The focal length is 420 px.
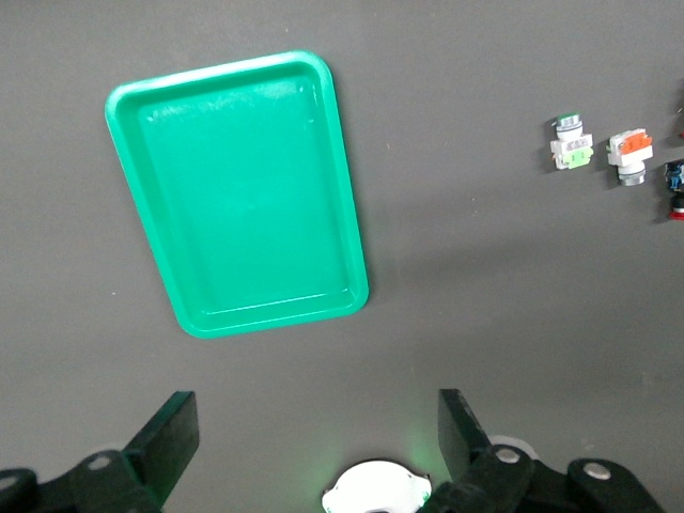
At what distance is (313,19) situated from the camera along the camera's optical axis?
46.6 cm

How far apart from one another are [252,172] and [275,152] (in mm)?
39

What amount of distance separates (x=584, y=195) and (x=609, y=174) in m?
0.04

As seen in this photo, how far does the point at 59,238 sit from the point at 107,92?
20.5cm

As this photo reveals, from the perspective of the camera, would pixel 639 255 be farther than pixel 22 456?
No

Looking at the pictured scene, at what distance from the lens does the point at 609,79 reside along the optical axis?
495mm

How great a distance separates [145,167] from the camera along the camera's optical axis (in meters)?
0.51

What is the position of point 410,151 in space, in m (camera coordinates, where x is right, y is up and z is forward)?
(0.082, 0.138, 0.518)

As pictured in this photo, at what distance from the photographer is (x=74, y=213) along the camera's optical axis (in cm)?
53.5

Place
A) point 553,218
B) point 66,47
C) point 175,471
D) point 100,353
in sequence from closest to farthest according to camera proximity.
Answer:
point 175,471, point 66,47, point 553,218, point 100,353

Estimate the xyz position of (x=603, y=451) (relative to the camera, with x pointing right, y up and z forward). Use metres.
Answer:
(0.436, -0.322, 0.693)

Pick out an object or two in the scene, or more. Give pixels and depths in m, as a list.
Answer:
- green-block button [570, 144]: 0.494 m
- green tray [242, 192]: 0.532 m

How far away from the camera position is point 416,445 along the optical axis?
2.229 ft

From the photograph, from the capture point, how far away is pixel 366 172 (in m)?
0.53

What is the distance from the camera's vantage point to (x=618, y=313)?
0.60 meters

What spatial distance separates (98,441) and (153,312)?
10.43 inches

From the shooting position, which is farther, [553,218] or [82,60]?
[553,218]

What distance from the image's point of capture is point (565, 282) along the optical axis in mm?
584
